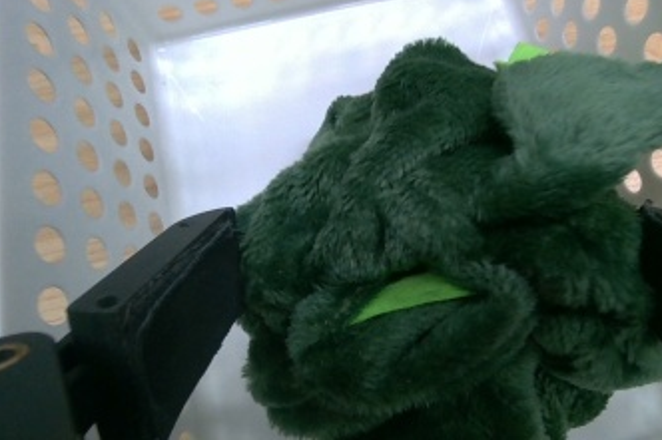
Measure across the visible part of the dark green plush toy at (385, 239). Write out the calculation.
Real span ≈ 7.4 cm
Edges: (242, 228), (636, 259)
Apparent span = √((636 - 242)² + (259 - 228)²) = 395 px
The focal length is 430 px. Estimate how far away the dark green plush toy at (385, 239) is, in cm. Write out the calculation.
Distance = focal length · real span / apparent span = 430 · 7.4 / 395 = 8.1 cm
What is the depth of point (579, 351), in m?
0.089
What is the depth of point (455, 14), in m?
0.187
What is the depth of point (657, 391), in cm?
14.7
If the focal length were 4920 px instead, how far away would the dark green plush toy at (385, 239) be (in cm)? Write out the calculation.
Distance = focal length · real span / apparent span = 4920 · 7.4 / 395 = 92.2 cm
